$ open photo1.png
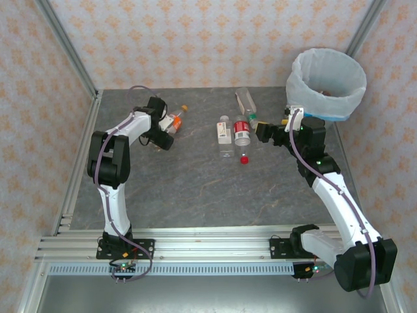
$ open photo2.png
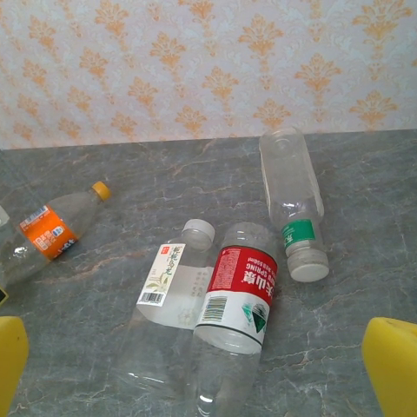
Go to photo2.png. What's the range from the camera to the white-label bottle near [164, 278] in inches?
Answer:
approximately 14.6 inches
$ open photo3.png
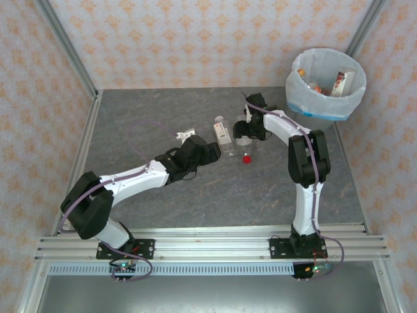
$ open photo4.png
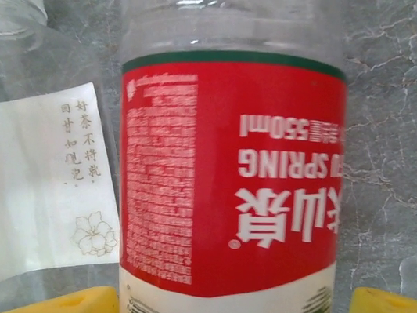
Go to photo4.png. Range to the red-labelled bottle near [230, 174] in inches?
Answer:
approximately 2.6 inches
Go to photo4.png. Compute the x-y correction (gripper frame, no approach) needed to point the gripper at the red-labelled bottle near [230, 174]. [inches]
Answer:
left: 0.0 inches / up: 1.8 inches
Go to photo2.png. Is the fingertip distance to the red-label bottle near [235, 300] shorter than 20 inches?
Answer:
yes
